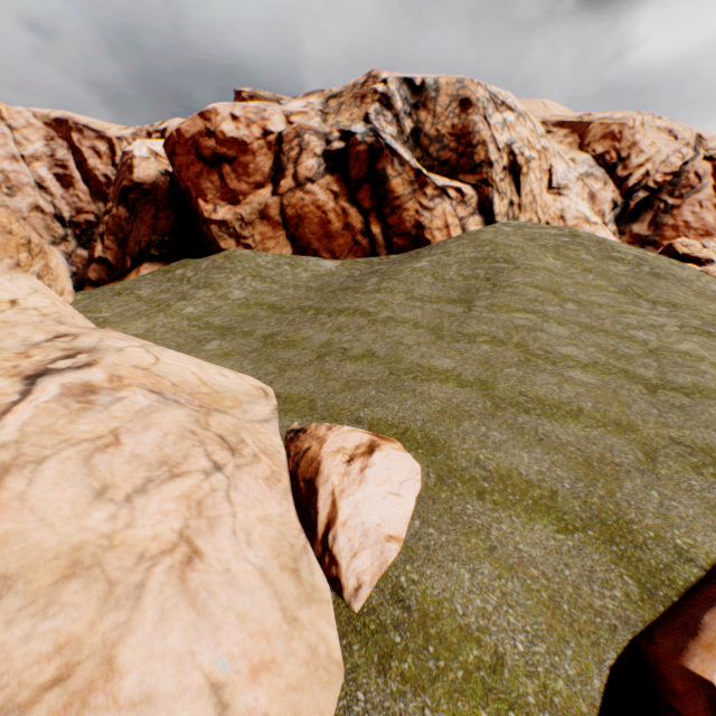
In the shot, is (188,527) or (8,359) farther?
(8,359)

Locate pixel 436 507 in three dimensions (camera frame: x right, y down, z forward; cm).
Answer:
(132, 250, 598)

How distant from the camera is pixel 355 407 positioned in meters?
9.22

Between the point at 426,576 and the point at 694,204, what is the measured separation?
56.4 m

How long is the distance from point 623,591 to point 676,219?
5336cm

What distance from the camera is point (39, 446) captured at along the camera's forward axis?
17.6ft

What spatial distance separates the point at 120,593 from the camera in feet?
13.2

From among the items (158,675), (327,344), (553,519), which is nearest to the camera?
(158,675)

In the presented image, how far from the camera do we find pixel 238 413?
8586 millimetres

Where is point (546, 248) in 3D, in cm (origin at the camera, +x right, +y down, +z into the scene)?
(1202, -696, 2283)

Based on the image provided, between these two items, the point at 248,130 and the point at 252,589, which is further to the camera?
the point at 248,130

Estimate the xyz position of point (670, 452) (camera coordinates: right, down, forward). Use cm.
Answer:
(624, 189, 714)

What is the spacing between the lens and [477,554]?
5.23 metres

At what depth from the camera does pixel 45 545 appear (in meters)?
4.22

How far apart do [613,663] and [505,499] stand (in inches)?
92.7

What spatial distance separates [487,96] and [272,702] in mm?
35827

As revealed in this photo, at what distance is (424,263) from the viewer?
21.0m

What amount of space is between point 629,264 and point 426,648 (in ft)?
80.6

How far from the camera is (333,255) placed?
2745 centimetres

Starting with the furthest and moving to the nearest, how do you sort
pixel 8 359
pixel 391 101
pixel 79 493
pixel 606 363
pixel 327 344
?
pixel 391 101
pixel 327 344
pixel 606 363
pixel 8 359
pixel 79 493

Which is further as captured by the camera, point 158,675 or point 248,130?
point 248,130

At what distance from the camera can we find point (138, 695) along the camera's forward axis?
346cm

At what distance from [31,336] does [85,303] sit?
1762 centimetres
